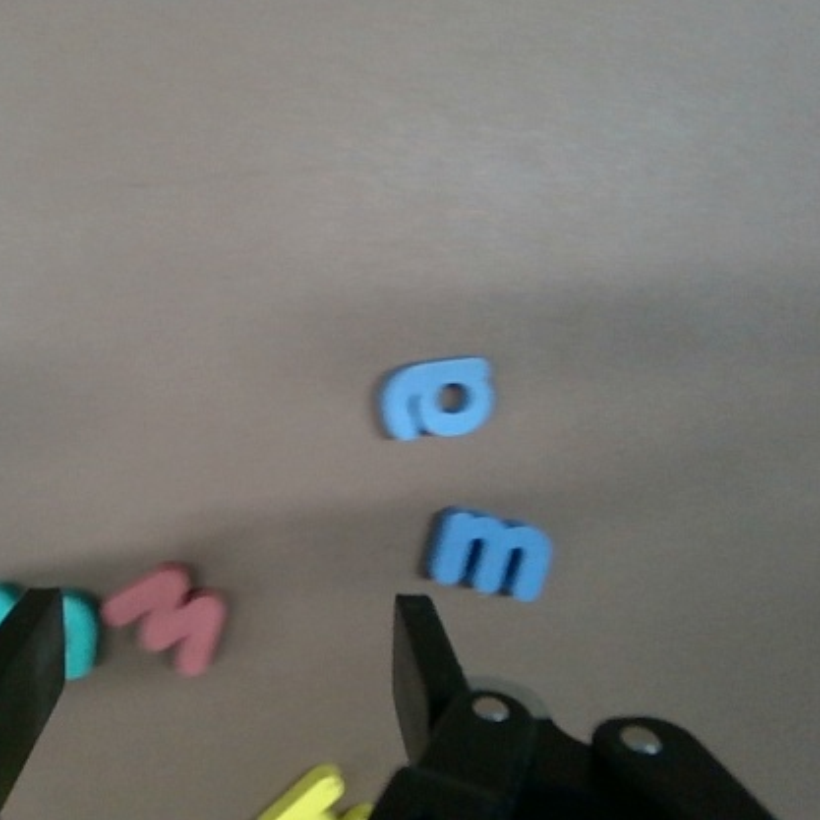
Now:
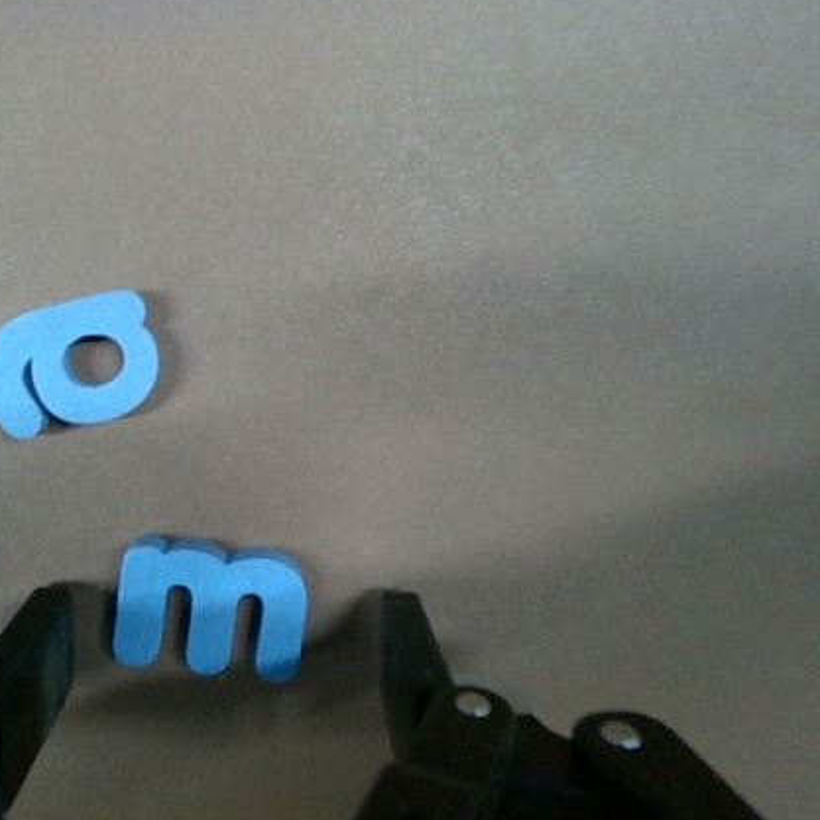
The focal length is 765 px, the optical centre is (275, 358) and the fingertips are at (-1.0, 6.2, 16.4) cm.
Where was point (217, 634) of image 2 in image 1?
[494, 570]
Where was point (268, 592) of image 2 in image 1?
[529, 548]
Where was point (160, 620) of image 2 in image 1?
[463, 557]
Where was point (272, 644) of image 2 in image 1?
[526, 579]
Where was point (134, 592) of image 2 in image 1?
[452, 539]
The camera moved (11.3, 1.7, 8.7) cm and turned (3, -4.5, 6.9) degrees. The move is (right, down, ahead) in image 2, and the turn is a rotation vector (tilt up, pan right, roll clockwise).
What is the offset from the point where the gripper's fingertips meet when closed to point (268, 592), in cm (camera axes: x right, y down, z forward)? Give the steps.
Same point in image 1: (529, 548)
Lens distortion: small
Corrected for the turn = (529, 548) rotated by (-3, 4.5, -6.9) degrees = (626, 560)
Parallax in x = 626 - 268 = 358 px
Pixels from centre = 626 - 275 = 351 px
Depth = (focal length * move right - pixels from centre * move ahead) / parallax = (765 * 11.3 - 351 * 8.7) / 358 = (8644.5 - 3053.7) / 358 = 5590.8 / 358 = 15.6 cm
Right of the camera = (x - centre x) * depth / focal length = (268 - 275) * 15.6 / 765 = -0.1 cm
Down from the camera = (y - centre y) * depth / focal length = (592 - 358) * 15.6 / 765 = 4.8 cm
From the fingertips = (right, down, depth) - fingertips = (-0.1, 4.8, 15.6) - (-1.0, 6.2, 16.4) = (0.9, -1.4, -0.8) cm
If I closed now, would that point be between the fingertips? maybe
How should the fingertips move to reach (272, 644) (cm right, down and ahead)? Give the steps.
Same point in image 1: (526, 579)
Lens distortion: small
Corrected for the turn = (526, 579) rotated by (-3, 4.5, -6.9) degrees = (628, 593)
Parallax in x = 628 - 272 = 356 px
Pixels from centre = 628 - 275 = 353 px
Depth = (focal length * move right - pixels from centre * move ahead) / parallax = (765 * 11.3 - 353 * 8.7) / 356 = (8644.5 - 3071.1) / 356 = 5573.4 / 356 = 15.7 cm
Right of the camera = (x - centre x) * depth / focal length = (272 - 275) * 15.7 / 765 = -0.1 cm
Down from the camera = (y - centre y) * depth / focal length = (644 - 358) * 15.7 / 765 = 5.9 cm
From the fingertips = (right, down, depth) - fingertips = (-0.1, 5.9, 15.7) - (-1.0, 6.2, 16.4) = (0.9, -0.3, -0.7) cm
If I closed now, would that point be between the fingertips? yes
